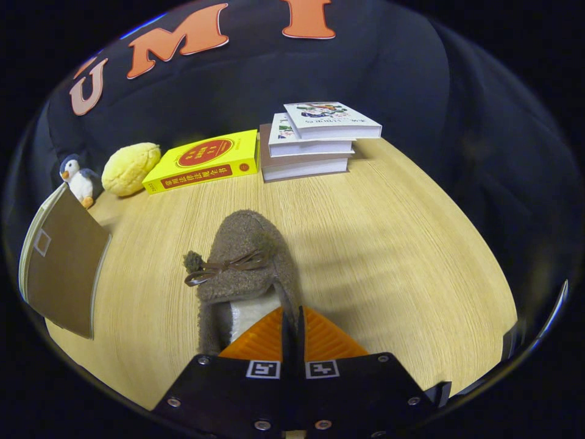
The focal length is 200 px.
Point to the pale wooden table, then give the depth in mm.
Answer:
[387, 243], 225 mm

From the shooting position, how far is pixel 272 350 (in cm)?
8.2

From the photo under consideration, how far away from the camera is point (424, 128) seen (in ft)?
1.766

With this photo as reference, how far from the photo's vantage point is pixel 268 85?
45.0 cm

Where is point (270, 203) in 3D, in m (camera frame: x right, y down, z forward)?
(-0.033, -0.028, 0.304)

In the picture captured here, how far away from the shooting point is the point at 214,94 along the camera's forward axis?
448mm

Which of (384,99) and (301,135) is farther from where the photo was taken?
(384,99)

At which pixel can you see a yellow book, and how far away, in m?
(204, 162), 0.354 m

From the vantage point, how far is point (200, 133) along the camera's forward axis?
543 mm

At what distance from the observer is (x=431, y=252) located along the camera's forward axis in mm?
205

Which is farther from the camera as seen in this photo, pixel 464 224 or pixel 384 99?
pixel 384 99

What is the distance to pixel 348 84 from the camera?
46.2 centimetres

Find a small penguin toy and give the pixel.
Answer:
(77,178)

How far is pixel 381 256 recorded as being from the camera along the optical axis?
0.698 ft

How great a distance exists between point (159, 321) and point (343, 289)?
222 mm

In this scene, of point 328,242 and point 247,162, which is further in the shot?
point 247,162

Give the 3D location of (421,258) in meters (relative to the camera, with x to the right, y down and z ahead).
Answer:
(0.157, 0.053, 0.201)

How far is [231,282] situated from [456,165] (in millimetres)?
920

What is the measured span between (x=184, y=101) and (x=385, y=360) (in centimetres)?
72.5

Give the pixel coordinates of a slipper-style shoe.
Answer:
(244, 263)

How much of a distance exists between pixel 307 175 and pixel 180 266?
26.4cm
